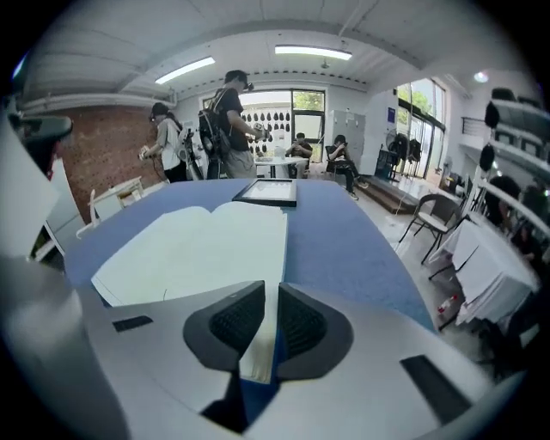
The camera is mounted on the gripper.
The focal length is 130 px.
depth of the surface at column 180, row 148
=> 132 cm
The surface at column 267, row 149 to the surface at column 320, row 165, how far?
=> 181 cm
How far is the surface at column 351, row 150 away from the surface at column 287, row 139?
=> 201 cm
What's the distance to the surface at column 330, row 116 from the camera position?
=> 295 cm
distance from camera to the surface at column 290, row 131?
=> 373 cm
